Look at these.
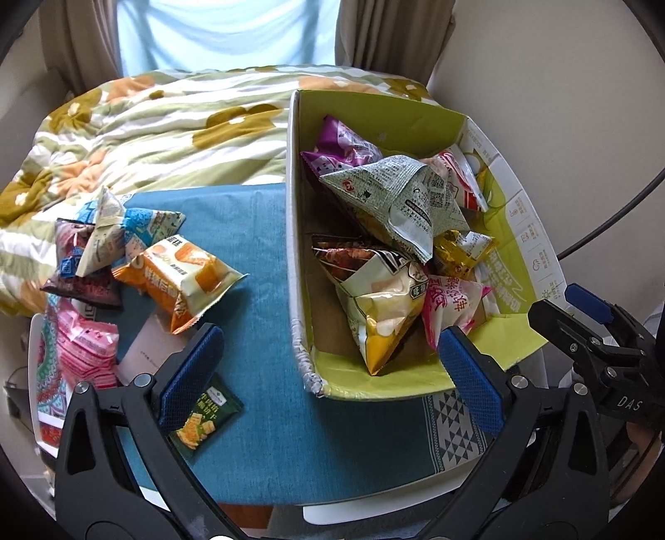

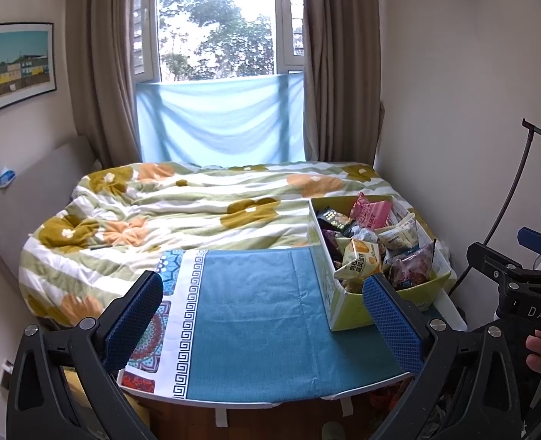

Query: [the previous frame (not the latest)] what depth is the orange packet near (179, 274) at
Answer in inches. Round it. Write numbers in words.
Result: eight inches
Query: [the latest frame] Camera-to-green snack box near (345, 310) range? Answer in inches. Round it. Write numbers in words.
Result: fifteen inches
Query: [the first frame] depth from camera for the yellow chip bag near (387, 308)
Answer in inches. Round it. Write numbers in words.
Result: eight inches
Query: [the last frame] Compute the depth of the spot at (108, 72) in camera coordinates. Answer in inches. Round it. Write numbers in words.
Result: forty-two inches
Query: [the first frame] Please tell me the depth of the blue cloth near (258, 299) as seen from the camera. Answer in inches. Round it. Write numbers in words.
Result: eleven inches
